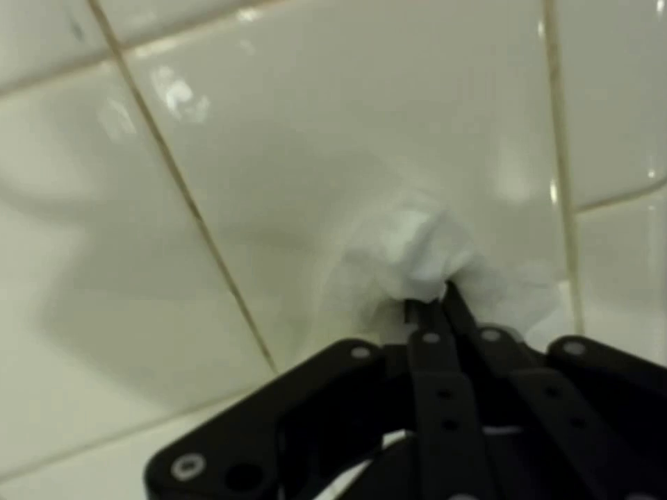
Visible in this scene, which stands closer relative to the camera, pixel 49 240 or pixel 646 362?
pixel 646 362

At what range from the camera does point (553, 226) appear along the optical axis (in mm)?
169

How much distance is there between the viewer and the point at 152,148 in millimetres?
139

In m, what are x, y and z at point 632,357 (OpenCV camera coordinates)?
(0.069, 0.025, 0.116)

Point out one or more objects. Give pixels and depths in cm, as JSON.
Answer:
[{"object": "tiled table", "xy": [340, 104], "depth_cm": 14.1}]

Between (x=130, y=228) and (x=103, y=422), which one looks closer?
(x=130, y=228)

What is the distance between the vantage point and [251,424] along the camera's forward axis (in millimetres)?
96

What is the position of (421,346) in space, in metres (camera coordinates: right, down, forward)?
(0.021, 0.024, 0.123)

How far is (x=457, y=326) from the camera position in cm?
13.6

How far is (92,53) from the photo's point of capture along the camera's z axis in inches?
5.00

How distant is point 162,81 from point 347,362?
0.09 metres

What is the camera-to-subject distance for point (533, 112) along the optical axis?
0.15 metres

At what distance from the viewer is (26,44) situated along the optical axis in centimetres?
12.4

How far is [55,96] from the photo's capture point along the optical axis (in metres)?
0.13

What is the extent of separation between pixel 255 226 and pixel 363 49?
5.8 centimetres

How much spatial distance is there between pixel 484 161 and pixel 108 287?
4.74 inches

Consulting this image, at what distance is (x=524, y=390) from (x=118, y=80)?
12.0 centimetres
